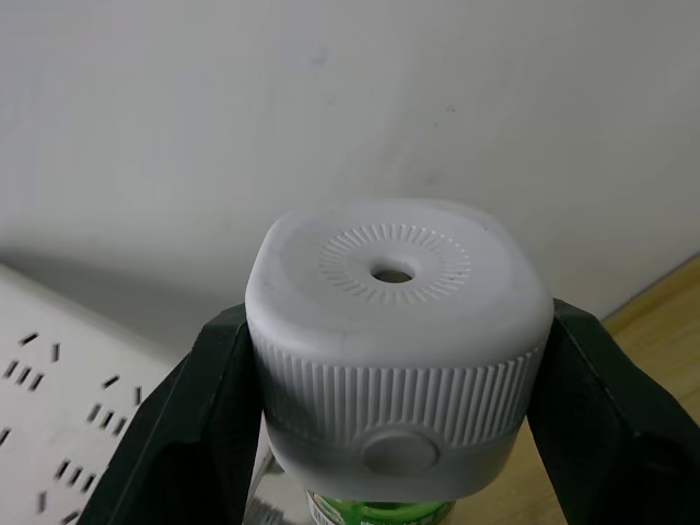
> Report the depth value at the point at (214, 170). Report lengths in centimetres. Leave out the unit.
23.6
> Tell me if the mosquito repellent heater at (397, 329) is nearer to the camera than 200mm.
Yes.
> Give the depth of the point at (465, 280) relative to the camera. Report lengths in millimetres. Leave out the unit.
79
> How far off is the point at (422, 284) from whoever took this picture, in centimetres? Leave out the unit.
8.0
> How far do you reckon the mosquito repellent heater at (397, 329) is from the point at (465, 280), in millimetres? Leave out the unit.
20
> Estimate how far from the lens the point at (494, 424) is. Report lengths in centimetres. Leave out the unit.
7.5
